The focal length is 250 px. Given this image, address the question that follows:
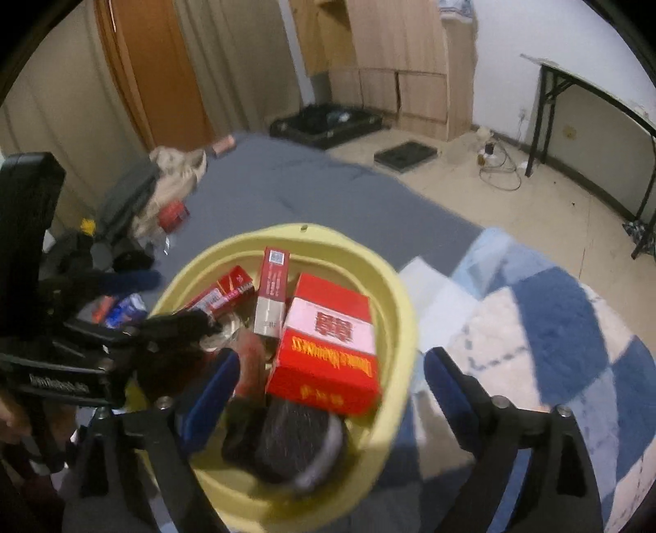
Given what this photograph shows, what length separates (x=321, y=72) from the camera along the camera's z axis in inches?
65.29

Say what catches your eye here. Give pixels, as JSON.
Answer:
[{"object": "blue-and-white blanket", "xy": [554, 328]}, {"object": "large red box", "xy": [328, 349]}]

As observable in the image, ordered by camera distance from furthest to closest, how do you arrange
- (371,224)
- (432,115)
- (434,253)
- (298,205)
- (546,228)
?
1. (432,115)
2. (546,228)
3. (298,205)
4. (371,224)
5. (434,253)

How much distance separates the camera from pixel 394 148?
1264mm

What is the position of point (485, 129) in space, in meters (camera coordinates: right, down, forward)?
(1.095, -1.104, 1.328)

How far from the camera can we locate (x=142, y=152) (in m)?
1.325

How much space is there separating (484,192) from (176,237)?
1.233 m

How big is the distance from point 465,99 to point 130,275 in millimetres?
1984

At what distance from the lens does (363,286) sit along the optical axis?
215 millimetres

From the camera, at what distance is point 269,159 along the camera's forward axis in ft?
1.538

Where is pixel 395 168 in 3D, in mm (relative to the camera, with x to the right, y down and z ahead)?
(319, -582, 1161)

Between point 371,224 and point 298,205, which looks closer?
point 371,224

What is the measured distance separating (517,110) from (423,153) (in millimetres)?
892

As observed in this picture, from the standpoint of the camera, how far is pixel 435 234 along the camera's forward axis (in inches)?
10.53

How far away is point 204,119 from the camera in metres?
1.476

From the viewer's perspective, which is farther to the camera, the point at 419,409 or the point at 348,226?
the point at 348,226

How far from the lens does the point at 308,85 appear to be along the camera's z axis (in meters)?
1.799

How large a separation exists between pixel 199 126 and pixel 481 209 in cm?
193.8
